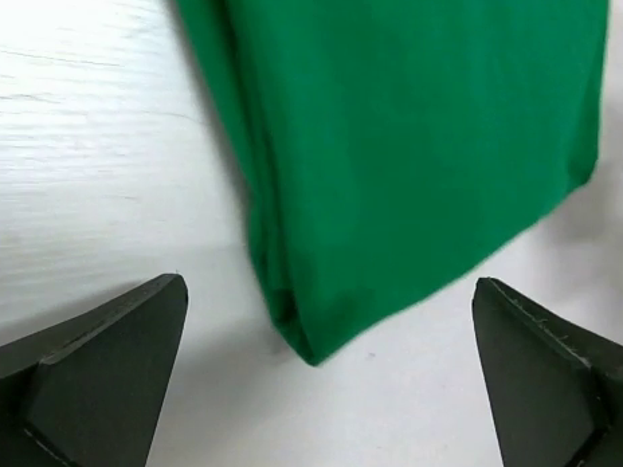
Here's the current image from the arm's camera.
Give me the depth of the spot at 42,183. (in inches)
I'd say 5.5 inches.
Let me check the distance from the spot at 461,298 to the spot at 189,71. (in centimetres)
About 17.5 centimetres apart.
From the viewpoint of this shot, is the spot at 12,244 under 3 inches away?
no
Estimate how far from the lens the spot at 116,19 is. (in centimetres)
Roughly 14.7 centimetres.
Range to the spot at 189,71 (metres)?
0.162 metres from the camera.
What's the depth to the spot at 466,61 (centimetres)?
Maybe 22.7 centimetres.
